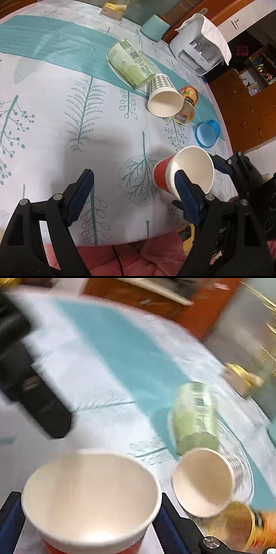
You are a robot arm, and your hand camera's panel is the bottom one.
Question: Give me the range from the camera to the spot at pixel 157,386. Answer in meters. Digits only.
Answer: 0.460

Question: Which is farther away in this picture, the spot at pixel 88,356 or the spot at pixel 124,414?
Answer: spot at pixel 88,356

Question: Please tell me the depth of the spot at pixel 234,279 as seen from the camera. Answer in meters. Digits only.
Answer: 0.845

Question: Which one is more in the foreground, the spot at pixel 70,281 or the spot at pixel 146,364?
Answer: spot at pixel 146,364

